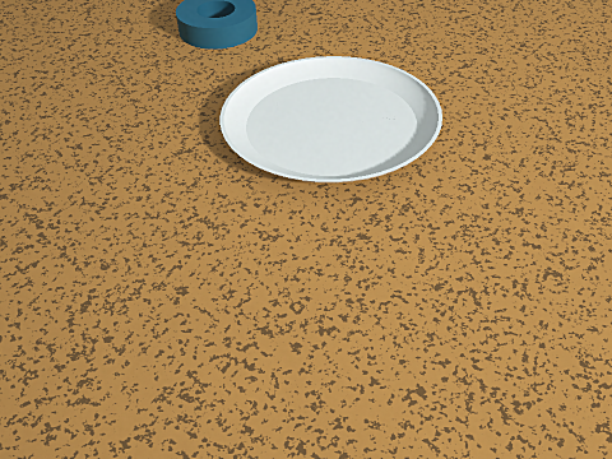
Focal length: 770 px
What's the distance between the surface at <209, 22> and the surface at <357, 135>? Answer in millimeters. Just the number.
183

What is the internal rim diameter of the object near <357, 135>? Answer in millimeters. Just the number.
152

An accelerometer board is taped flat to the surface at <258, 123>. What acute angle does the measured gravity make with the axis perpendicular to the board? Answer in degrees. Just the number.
0

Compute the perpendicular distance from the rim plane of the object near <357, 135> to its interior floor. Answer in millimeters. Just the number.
9

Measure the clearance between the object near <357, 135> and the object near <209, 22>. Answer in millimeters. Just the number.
64

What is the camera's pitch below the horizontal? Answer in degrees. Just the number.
42

